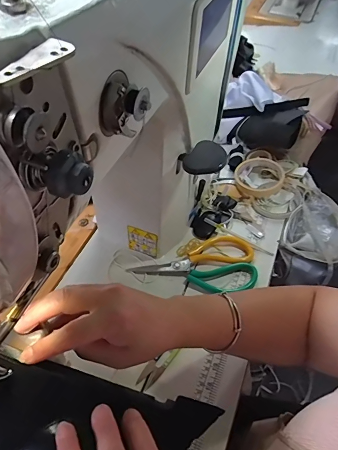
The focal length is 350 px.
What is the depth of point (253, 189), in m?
0.645
